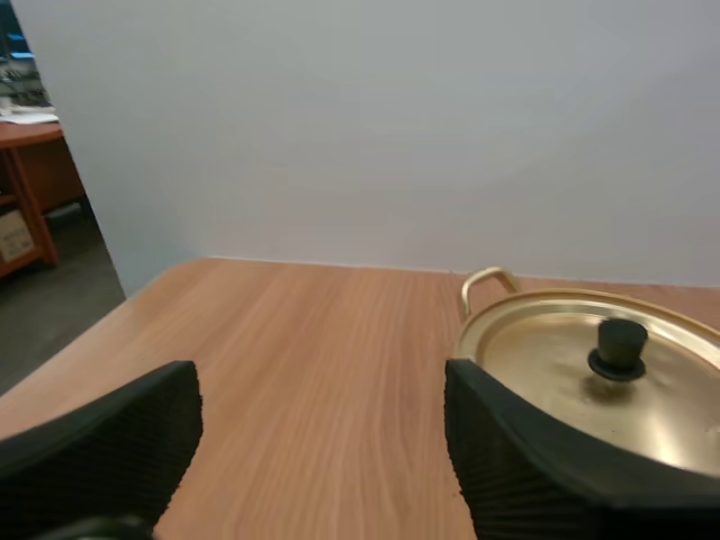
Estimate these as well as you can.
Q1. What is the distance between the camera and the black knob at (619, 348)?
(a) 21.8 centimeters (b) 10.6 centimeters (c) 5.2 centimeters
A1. (a)

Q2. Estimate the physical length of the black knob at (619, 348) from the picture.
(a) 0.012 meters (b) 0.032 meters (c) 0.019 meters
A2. (b)

